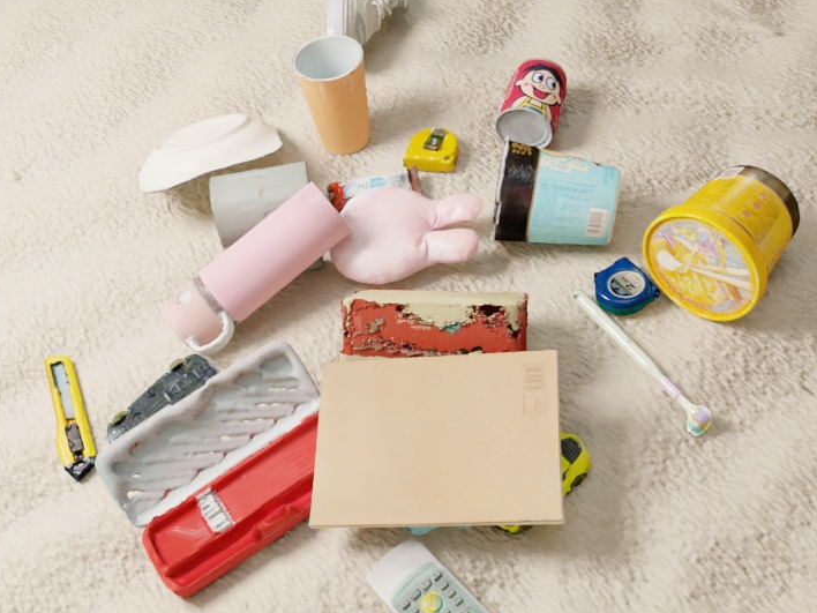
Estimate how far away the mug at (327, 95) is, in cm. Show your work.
Opposite edges: (328, 35), (339, 155)
Physical span parallel to the image plane ≈ 13.7 cm
Span in the image = sqrt((339 - 328)^2 + (155 - 35)^2) = 121 px
Focal length ≈ 1060 px
Depth = focal length * physical span / span in the image = 1060 * 13.7 / 121 = 120.0 cm
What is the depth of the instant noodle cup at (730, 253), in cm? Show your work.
Opposite edges: (755, 166), (682, 308)
Physical span parallel to the image plane ≈ 15.1 cm
Span in the image = sqrt((755 - 682)^2 + (308 - 166)^2) = 160 px
Depth = focal length * physical span / span in the image = 1060 * 15.1 / 160 = 100.0 cm
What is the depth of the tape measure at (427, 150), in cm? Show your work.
Opposite edges: (405, 152), (459, 152)
Physical span parallel to the image plane ≈ 6.1 cm
Span in the image = 459 - 405 = 54 px
Depth = focal length * physical span / span in the image = 1060 * 6.1 / 54 = 119.7 cm
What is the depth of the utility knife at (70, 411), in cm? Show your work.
Opposite edges: (56, 356), (81, 481)
Physical span parallel to the image plane ≈ 12.3 cm
Span in the image = sqrt((81 - 56)^2 + (481 - 356)^2) = 127 px
Depth = focal length * physical span / span in the image = 1060 * 12.3 / 127 = 102.7 cm
